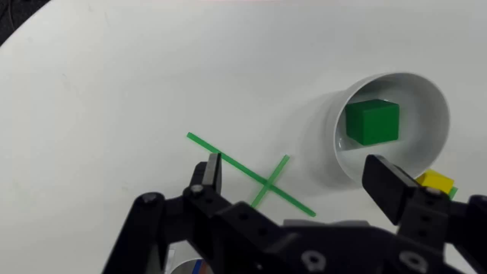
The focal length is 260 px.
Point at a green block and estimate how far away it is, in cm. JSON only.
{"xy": [371, 115], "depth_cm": 34.6}
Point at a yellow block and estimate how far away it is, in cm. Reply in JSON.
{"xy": [432, 179], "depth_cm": 38.6}
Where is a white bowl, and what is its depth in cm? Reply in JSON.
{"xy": [401, 88], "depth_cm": 36.5}
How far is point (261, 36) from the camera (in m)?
0.366
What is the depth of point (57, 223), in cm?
41.6
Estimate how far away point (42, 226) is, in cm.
41.6
